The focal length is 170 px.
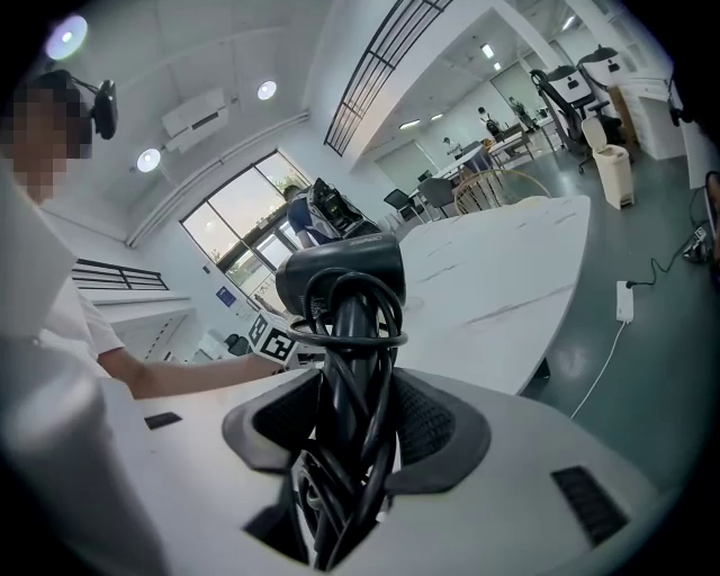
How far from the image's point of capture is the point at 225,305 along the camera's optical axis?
3459 mm

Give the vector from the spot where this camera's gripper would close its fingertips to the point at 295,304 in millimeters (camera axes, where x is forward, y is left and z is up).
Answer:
(28, 43, 36)

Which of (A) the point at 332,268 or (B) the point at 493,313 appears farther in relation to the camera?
(B) the point at 493,313

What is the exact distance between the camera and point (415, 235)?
0.722 m

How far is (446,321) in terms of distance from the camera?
0.278 m

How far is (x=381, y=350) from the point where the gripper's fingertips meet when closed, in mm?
27

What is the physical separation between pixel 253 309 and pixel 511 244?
4.506m

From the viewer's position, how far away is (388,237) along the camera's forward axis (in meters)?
0.127

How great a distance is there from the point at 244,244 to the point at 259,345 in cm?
468.4

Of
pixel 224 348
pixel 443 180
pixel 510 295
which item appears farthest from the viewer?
pixel 224 348

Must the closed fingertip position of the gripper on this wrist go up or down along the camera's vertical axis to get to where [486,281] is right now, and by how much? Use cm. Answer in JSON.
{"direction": "up", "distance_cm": 5.7}

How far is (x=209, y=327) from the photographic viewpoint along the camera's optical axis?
3244 mm

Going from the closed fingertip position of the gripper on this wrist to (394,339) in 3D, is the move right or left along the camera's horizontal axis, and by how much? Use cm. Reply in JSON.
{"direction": "right", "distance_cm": 3.0}

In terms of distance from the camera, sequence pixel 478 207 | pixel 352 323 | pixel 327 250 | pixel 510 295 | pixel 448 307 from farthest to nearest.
1. pixel 478 207
2. pixel 448 307
3. pixel 510 295
4. pixel 327 250
5. pixel 352 323

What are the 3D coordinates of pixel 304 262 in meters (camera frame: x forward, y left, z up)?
(0.129, 0.041, 0.017)

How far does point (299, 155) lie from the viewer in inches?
169.14

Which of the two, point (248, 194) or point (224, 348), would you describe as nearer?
point (224, 348)

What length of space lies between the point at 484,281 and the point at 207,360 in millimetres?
4671

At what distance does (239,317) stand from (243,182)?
148.23 inches

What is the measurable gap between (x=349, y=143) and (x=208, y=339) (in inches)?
245.16

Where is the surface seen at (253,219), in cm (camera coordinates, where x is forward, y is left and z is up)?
(401.2, 276.9, 172.9)

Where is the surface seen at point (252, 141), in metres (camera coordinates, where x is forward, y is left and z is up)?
(3.380, 2.844, 3.915)

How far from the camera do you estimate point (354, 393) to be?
86 millimetres

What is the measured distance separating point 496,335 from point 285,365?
0.354 m

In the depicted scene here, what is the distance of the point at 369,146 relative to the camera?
3.999 meters

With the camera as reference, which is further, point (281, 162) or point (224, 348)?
point (281, 162)

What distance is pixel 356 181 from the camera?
191.74 inches
